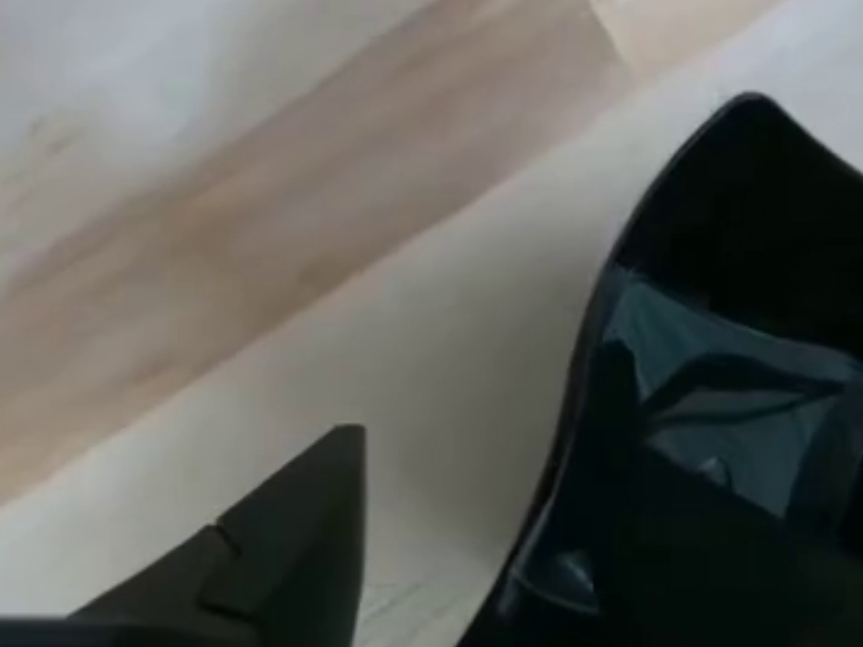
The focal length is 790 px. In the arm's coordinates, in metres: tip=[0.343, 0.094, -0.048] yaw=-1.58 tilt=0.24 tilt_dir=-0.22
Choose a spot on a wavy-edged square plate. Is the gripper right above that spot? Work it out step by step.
Wavy-edged square plate: pixel (837, 419)
Spot straight below the gripper: (464, 439)
Error right in the picture ~ 0.049 m
Error up in the picture ~ 0.006 m
Picture right, in the arm's axes = (cos(yaw), sin(yaw)) = (cos(-1.58), sin(-1.58)) = (-0.009, -1.000)
Picture up, in the arm's axes = (-sin(yaw), cos(yaw)) = (1.000, -0.009)
Move = error right * picture right + error up * picture up = 0.049 * (-0.009, -1.000) + 0.006 * (1.000, -0.009) = (0.006, -0.049) m
Goal = tip + move = (0.343, 0.094) + (0.006, -0.049) = (0.349, 0.045) m
Length of the move = sqrt(0.006**2 + (-0.049)**2) = 0.049 m
Lined up (within 0.02 m)? 0.049 >= 0.02, so no
